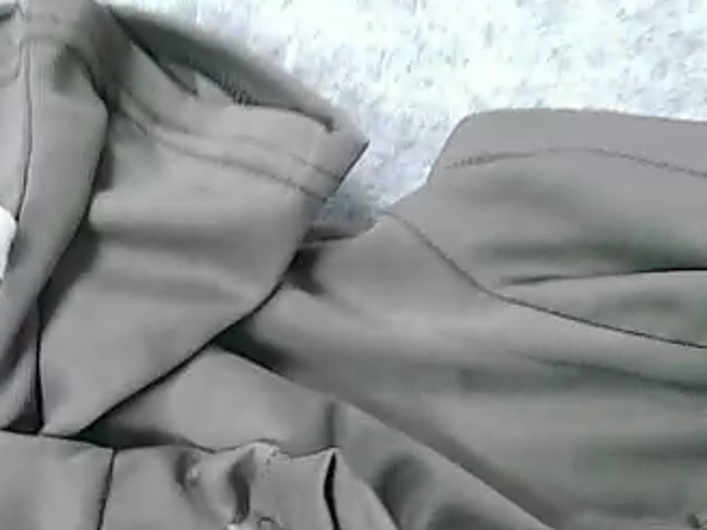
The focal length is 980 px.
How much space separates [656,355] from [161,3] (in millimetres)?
175

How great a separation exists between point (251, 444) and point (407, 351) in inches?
1.97

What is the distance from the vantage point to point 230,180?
0.891 ft

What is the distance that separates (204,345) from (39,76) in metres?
0.08

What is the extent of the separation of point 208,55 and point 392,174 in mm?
62

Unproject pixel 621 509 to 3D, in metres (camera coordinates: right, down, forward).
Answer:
(0.075, 0.068, 0.273)

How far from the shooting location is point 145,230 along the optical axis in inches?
10.57

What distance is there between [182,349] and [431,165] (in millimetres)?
89

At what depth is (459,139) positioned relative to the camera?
0.933 feet

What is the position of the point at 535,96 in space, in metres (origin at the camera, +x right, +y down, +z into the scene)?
(0.052, -0.048, 0.287)

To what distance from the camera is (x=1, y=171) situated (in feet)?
0.87

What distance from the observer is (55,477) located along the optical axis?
0.840ft

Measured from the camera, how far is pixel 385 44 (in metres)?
0.29

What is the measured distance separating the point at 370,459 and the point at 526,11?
0.438 feet

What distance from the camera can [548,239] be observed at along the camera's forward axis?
0.904 feet

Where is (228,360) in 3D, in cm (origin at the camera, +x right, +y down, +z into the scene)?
(-3.5, 2.6, 27.2)

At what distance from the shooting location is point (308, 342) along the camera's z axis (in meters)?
0.28

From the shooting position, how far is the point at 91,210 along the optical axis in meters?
0.27
